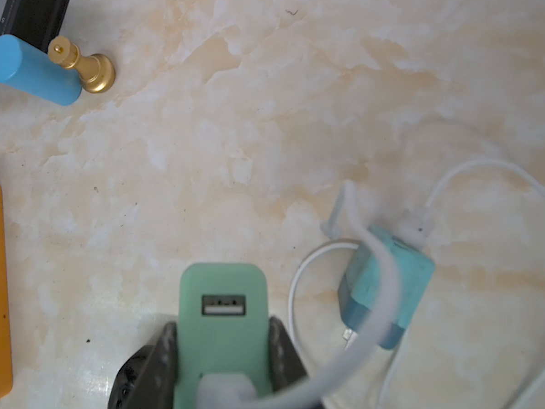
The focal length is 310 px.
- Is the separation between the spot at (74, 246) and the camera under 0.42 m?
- Yes.
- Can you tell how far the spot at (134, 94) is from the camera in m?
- Roughly 0.215 m.
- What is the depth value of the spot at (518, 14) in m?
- Roughly 0.196 m.
